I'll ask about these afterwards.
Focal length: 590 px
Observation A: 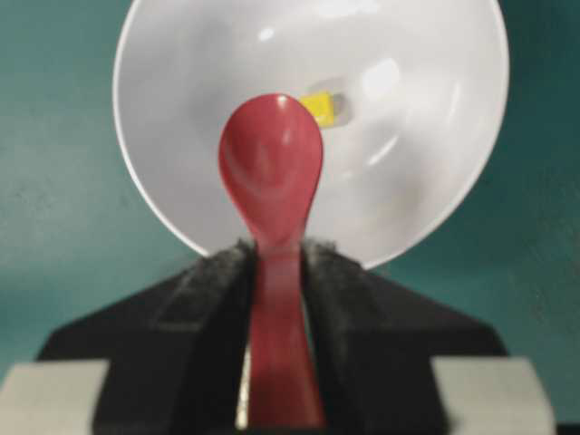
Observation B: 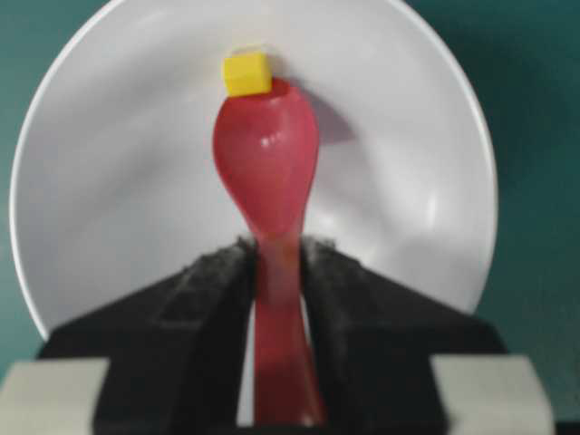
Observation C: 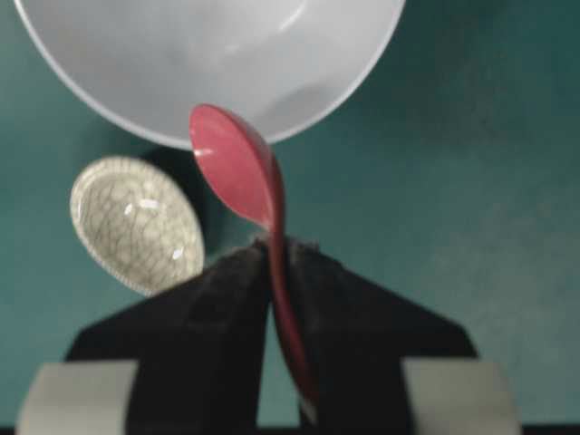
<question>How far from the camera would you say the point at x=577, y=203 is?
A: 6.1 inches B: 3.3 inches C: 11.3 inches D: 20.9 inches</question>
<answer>C</answer>
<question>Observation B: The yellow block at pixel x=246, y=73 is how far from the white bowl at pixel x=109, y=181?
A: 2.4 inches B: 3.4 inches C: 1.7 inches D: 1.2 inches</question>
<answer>A</answer>
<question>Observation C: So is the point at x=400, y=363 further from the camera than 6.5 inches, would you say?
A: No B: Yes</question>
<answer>A</answer>
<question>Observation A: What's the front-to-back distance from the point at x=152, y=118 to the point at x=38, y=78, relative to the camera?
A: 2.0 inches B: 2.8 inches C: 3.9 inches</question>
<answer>B</answer>
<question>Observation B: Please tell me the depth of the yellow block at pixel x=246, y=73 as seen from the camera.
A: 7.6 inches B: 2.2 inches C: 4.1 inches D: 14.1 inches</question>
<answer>A</answer>
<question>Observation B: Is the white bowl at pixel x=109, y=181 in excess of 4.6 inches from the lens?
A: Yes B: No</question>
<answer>A</answer>
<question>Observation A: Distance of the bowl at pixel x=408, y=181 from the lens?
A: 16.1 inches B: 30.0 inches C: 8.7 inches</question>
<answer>C</answer>
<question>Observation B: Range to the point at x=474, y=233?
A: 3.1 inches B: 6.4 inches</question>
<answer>B</answer>
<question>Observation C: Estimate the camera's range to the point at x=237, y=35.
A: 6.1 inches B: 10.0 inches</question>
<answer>B</answer>
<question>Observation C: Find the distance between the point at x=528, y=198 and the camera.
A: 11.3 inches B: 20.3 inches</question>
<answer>A</answer>
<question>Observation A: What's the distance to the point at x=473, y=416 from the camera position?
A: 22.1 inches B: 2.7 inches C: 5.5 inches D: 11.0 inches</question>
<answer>B</answer>
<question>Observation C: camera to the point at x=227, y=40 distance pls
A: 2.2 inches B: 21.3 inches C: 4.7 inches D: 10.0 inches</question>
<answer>D</answer>
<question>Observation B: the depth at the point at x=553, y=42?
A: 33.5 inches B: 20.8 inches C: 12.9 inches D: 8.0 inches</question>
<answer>D</answer>
